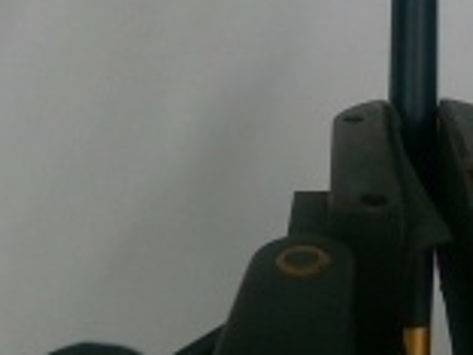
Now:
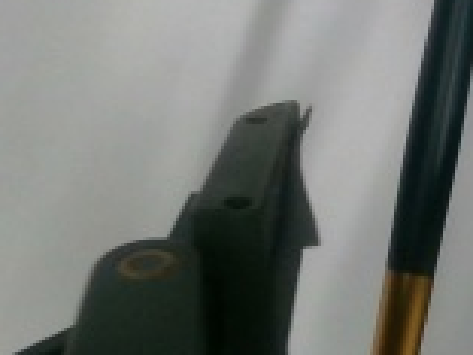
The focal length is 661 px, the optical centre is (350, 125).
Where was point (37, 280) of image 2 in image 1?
[131, 255]
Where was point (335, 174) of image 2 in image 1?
hidden
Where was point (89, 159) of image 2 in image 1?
[214, 133]
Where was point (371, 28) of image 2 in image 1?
out of view
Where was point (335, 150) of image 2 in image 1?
hidden
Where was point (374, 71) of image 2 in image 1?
out of view
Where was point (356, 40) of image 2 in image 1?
out of view
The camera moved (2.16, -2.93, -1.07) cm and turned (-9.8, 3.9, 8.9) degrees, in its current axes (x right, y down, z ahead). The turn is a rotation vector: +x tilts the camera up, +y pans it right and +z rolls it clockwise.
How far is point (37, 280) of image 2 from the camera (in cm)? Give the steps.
In image 1: (131, 255)
Lens distortion: small
Corrected for the turn = (131, 255) rotated by (9.8, -3.9, -8.9) degrees = (100, 178)
Shift in y = 178 − 280 = -102 px
Pixels from centre = 178 − 125 = 53 px
Depth = (focal length × move down − pixels from centre × move ahead) / shift = (661 × (-2.93) − 53 × (-1.07)) / (-102) = (-1936.73 − (-56.71)) / (-102) = -1880.02 / (-102) = 18.4 cm
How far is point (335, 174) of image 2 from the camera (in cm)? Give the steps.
In image 1: hidden, so can't triangulate
Depth ≈ 18.5 cm
